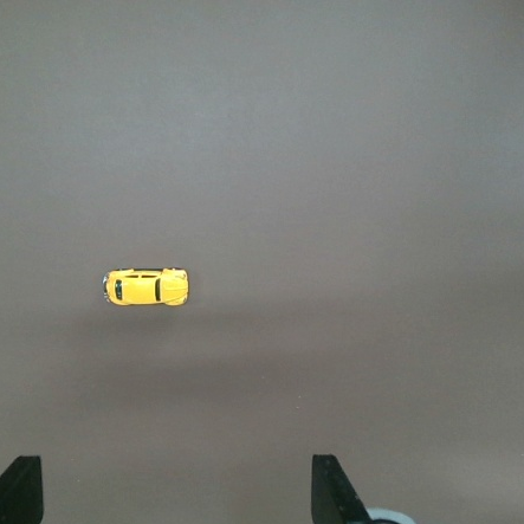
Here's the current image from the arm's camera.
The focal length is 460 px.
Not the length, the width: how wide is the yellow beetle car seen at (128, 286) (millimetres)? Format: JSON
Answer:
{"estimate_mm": 46}
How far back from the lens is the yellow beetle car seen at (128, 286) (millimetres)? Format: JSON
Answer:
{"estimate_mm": 581}
